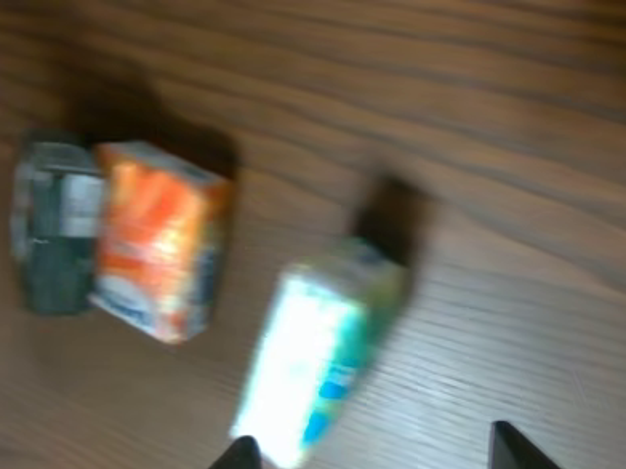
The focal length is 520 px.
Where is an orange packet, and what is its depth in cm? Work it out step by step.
Location: (162, 232)
Endpoints: (156, 336), (164, 152)
Size in the image = √((164 - 156)² + (336 - 152)²) = 184 px
Actual size ≈ 7.7 cm
Depth = focal length · actual size / size in the image = 520 · 7.7 / 184 = 21.8 cm
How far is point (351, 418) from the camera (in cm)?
23.1
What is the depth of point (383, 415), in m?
0.225
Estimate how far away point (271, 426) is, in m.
0.180
